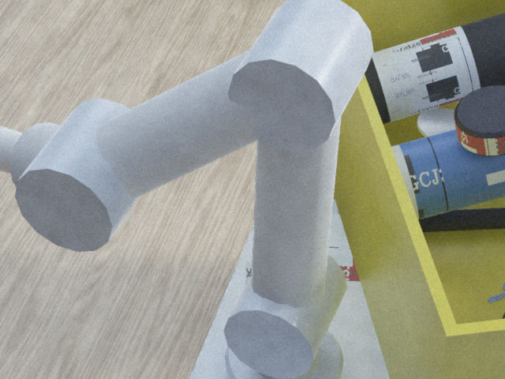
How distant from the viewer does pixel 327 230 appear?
1242mm

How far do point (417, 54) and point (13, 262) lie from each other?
3.865 ft

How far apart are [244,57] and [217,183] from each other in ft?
5.20

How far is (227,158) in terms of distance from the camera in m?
2.76

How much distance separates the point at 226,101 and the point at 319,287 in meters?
0.26

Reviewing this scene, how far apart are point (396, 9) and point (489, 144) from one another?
0.30 m

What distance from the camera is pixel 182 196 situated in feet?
8.79

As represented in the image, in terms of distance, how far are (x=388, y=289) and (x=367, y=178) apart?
0.414ft

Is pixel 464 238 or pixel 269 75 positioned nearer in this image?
pixel 269 75

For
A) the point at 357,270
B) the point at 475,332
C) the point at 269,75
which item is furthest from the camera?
the point at 357,270

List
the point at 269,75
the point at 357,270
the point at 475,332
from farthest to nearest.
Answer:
the point at 357,270
the point at 475,332
the point at 269,75

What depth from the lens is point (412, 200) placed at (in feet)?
4.82

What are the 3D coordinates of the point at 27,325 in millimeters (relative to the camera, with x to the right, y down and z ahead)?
(-411, 248, 2418)

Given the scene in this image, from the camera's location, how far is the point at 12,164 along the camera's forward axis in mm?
1211

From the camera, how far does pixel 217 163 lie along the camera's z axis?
275.3 centimetres

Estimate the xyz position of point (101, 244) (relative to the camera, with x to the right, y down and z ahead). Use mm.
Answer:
(-133, 48, 1168)

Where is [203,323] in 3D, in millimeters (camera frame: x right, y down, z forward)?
(-90, 245, 2428)

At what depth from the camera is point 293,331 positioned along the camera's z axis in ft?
4.20

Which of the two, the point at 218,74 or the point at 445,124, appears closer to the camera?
the point at 218,74

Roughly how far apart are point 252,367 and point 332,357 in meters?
0.10

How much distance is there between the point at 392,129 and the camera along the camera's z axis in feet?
5.63

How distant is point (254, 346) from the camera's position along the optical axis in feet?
4.32
